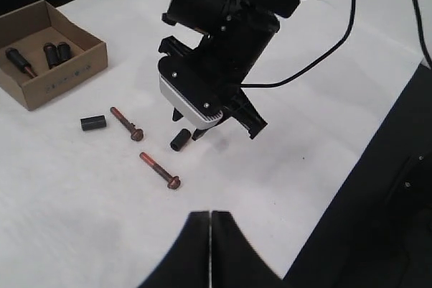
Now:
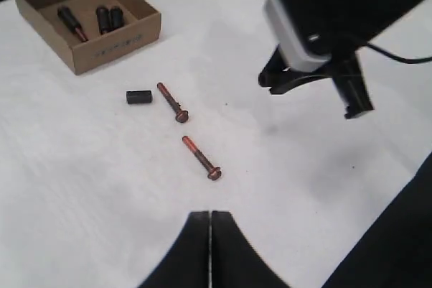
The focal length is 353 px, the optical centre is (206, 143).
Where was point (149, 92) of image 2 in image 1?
[103, 117]
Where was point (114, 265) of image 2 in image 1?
[85, 284]
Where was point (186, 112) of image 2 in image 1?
[140, 130]
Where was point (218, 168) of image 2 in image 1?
[176, 177]
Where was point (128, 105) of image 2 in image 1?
[83, 132]
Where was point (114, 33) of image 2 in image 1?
[61, 66]
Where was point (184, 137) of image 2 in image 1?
[141, 154]
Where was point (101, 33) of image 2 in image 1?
[50, 68]
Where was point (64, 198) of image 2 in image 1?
[29, 228]
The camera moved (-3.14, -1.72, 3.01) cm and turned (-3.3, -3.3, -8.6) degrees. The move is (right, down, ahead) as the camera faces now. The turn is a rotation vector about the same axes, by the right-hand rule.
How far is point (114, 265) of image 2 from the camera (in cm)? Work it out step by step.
Same point in image 1: (85, 284)
Lens distortion: small
Without the rotation = (85, 284) rotated by (3.3, 3.3, 8.6) degrees = (92, 241)
Shift in y = 241 − 265 = -24 px
Pixels from centre = 241 − 143 = 98 px
Depth = (focal length × move down − pixels from centre × move ahead) / shift = (353 × (-1.72) − 98 × 3.01) / (-24) = (-607.16 − 294.98) / (-24) = -902.14 / (-24) = 37.6 cm
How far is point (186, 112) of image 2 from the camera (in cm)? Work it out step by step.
Same point in image 1: (140, 130)
Lens distortion: small
Without the rotation = (140, 130) rotated by (3.3, 3.3, 8.6) degrees = (165, 102)
Shift in x = 165 − 186 = -21 px
Pixels from centre = 165 − 206 = -41 px
Depth = (focal length × move right − pixels from centre × move ahead) / shift = (353 × (-3.14) − (-41) × 3.01) / (-21) = (-1108.42 − (-123.41)) / (-21) = -985.01 / (-21) = 46.9 cm
